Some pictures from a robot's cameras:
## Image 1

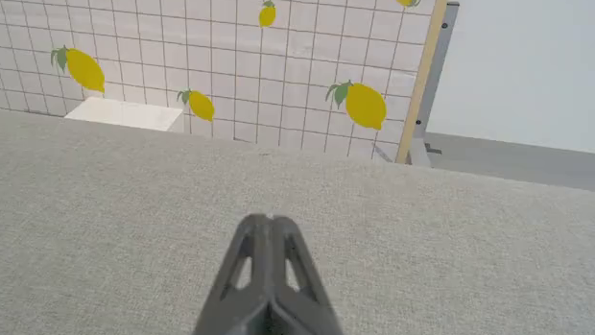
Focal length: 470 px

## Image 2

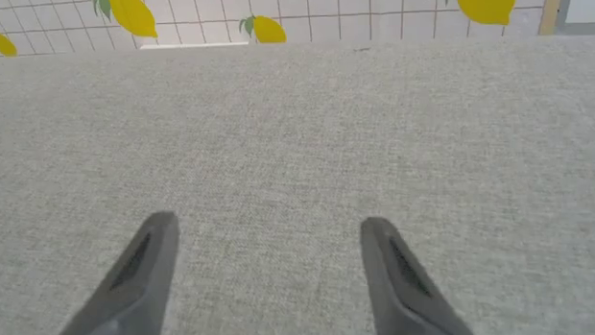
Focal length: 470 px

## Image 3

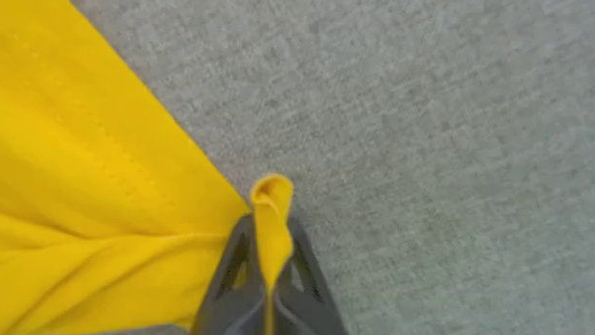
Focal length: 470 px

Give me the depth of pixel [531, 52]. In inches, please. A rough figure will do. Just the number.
5
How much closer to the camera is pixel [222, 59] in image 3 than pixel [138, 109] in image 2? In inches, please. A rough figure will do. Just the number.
4
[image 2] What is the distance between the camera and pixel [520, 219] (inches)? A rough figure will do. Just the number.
6
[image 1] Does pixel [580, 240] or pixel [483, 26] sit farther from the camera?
pixel [483, 26]
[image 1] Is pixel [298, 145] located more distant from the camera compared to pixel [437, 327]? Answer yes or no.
yes
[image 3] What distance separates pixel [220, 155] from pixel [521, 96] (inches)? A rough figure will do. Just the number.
3
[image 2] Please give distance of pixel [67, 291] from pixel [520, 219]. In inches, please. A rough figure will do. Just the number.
6
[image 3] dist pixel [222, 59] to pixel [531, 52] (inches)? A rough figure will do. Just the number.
3
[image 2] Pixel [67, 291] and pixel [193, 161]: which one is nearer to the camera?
pixel [67, 291]
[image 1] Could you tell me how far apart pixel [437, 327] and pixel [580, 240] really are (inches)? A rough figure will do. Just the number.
7
